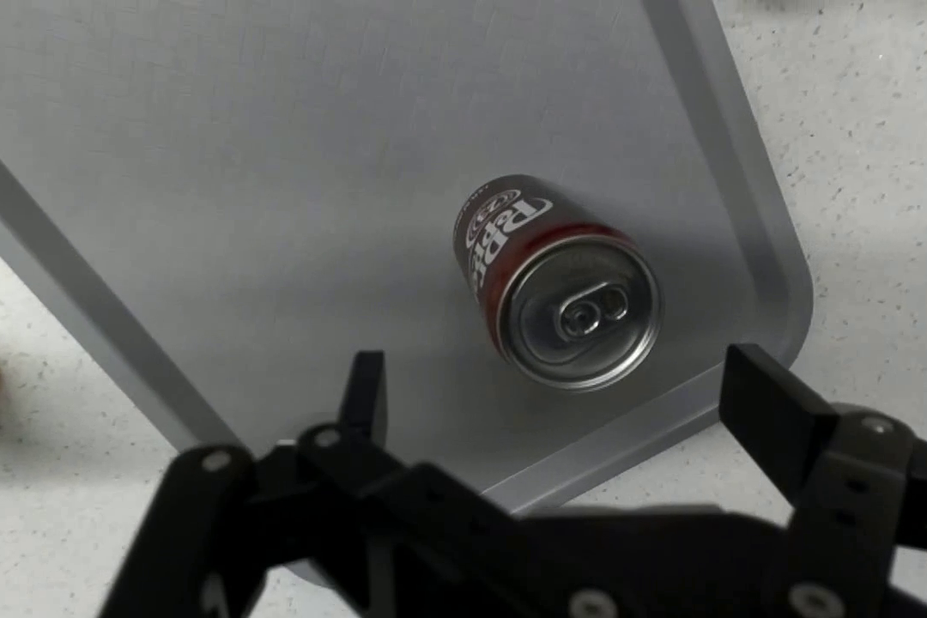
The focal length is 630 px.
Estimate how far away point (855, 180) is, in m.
0.305
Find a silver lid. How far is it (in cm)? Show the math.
Pixel: (581, 307)
Endpoints: (523, 370), (642, 259)
Apparent size = sqrt((642 - 523)^2 + (370 - 259)^2) = 163 px
True size ≈ 5.1 cm
Distance = focal length * true size / apparent size = 630 * 5.1 / 163 = 19.7 cm
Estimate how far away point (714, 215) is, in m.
0.302
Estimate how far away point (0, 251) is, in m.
0.262
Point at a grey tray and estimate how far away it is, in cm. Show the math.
Pixel: (249, 144)
Endpoints: (2, 254), (802, 254)
Apparent size = 802 - 2 = 800 px
True size ≈ 35.7 cm
Distance = focal length * true size / apparent size = 630 * 35.7 / 800 = 28.1 cm
